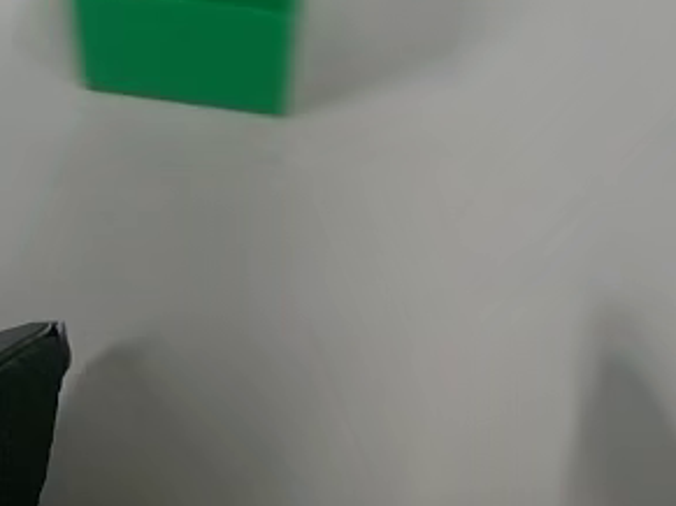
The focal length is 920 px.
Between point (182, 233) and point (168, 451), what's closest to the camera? point (168, 451)
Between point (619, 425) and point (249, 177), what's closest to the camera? point (619, 425)
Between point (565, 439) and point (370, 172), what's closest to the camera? point (565, 439)
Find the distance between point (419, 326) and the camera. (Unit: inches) 4.8
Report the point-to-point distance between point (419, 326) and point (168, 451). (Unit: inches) 1.5
